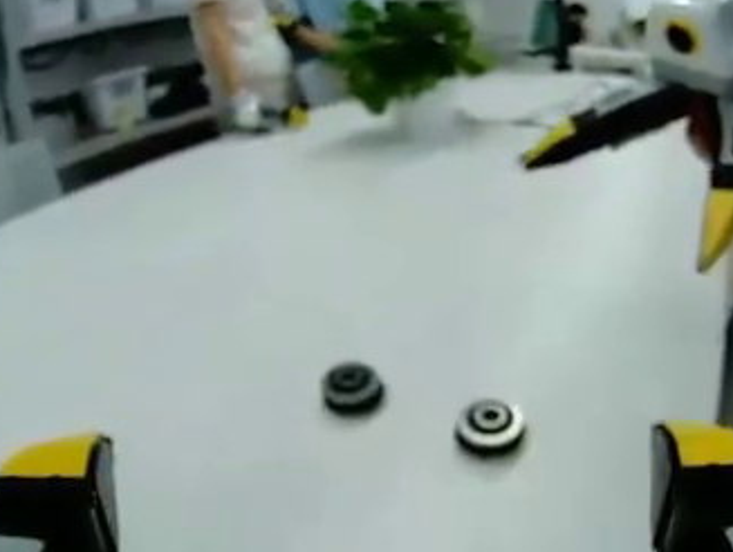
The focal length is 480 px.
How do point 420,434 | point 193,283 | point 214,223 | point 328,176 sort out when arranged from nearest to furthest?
1. point 420,434
2. point 193,283
3. point 214,223
4. point 328,176

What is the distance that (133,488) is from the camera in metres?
0.27

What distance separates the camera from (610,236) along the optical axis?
496 millimetres

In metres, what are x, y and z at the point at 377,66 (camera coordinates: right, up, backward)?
(0.021, 0.406, -0.864)

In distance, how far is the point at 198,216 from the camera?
0.71 meters

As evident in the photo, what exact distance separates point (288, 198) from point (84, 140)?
6.935 ft

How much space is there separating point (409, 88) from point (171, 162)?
1.988 ft

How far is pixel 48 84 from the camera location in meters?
2.00

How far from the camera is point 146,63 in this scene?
94.10 inches

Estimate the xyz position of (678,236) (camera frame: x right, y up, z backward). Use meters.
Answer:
(0.362, 0.036, -0.470)

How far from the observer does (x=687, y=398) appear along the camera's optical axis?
27.5 cm

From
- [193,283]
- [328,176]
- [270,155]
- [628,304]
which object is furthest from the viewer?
[270,155]

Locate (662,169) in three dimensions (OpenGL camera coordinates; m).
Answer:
(0.494, 0.164, -0.671)

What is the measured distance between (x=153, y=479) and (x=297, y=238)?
1.221 feet

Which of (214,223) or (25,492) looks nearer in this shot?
(25,492)

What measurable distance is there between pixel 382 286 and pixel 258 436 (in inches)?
8.18

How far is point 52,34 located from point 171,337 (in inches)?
74.29

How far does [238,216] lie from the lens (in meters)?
0.69

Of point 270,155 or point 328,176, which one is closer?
point 328,176

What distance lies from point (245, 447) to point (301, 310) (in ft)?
0.55

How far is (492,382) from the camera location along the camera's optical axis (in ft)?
1.09

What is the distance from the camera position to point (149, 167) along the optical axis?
107.6 centimetres

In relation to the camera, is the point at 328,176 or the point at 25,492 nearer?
the point at 25,492
